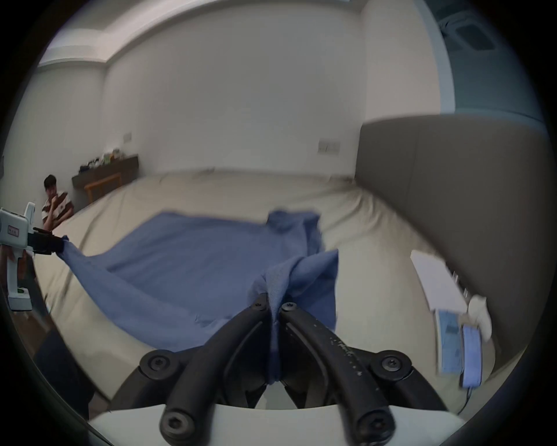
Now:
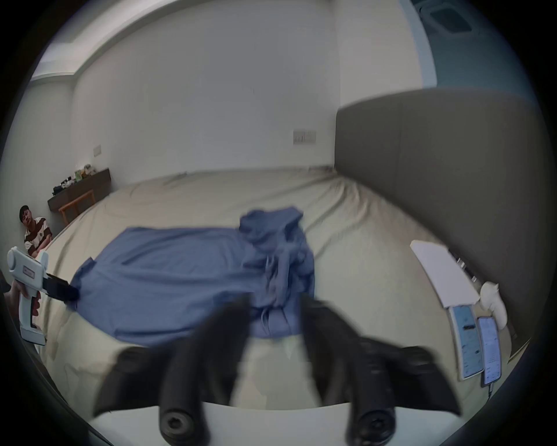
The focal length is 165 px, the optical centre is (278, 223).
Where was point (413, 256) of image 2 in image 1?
[410, 263]
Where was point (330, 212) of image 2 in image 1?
[344, 219]
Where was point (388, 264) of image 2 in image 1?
[387, 268]
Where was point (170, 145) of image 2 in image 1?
[201, 140]
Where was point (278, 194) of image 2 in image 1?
[300, 198]
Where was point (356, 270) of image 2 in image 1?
[359, 268]
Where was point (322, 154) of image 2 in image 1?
[344, 164]
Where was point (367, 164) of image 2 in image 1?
[384, 179]
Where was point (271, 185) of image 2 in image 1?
[294, 189]
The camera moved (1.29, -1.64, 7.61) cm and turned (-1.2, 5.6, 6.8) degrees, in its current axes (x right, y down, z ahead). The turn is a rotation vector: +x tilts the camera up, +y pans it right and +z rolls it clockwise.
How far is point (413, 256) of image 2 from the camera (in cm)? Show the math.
Match in image 1: (410, 263)
Lens distortion: too large to triangulate
Estimated depth ≈ 31.7 cm
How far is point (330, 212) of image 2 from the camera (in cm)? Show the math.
Match in image 1: (344, 219)
Lens distortion: small
With the camera's turn undone = (344, 219) rotated by (1.2, -5.6, -6.8) degrees = (325, 209)
Parallax in x = 325 − 330 = -5 px, too small to triangulate
Estimated depth ≈ 53.5 cm
